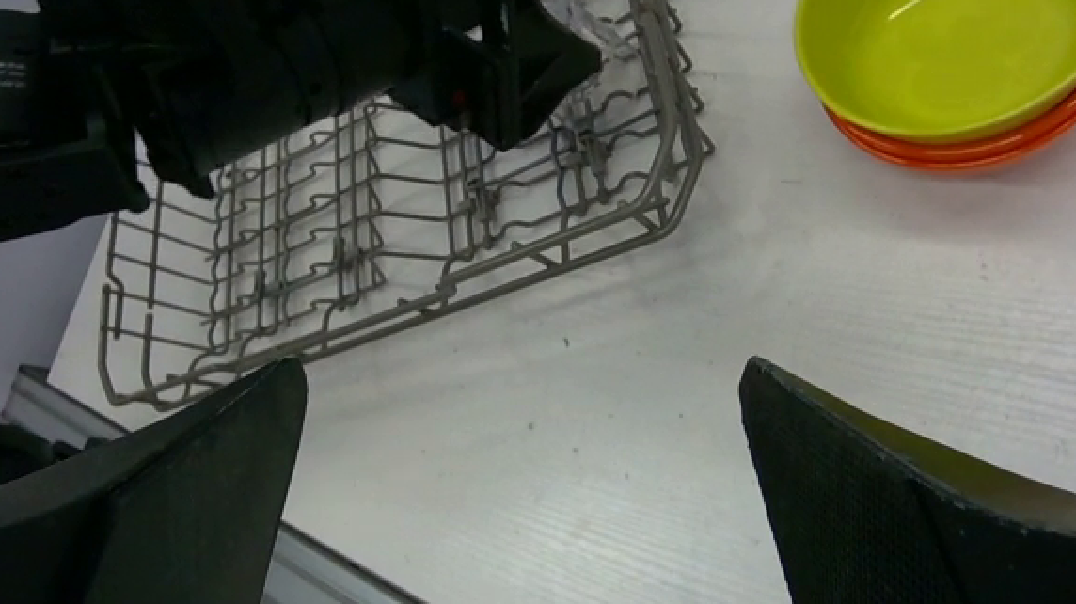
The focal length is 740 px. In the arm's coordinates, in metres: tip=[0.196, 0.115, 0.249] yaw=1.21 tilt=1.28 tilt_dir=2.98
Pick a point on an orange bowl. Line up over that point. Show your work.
Orange bowl: at (990, 147)
Going straight down, the gripper lands at: (814, 437)
Offset right in the image ≈ 0.090 m
Offset up in the image ≈ 0.093 m
Image right, in the arm's axes = (cos(yaw), sin(yaw)) = (cos(1.21), sin(1.21)) = (0.353, 0.936)
Image up, in the arm's axes = (-sin(yaw), cos(yaw)) = (-0.936, 0.353)
Move = offset right * image right + offset up * image up = 0.090 * (0.353, 0.936) + 0.093 * (-0.936, 0.353) = (-0.055, 0.117) m
New position = tip + move = (0.196, 0.115) + (-0.055, 0.117) = (0.141, 0.232) m
Distance to move = sqrt((-0.055)^2 + 0.117^2) = 0.129 m
Lined up already (within 0.02 m)? 0.129 >= 0.02, so no
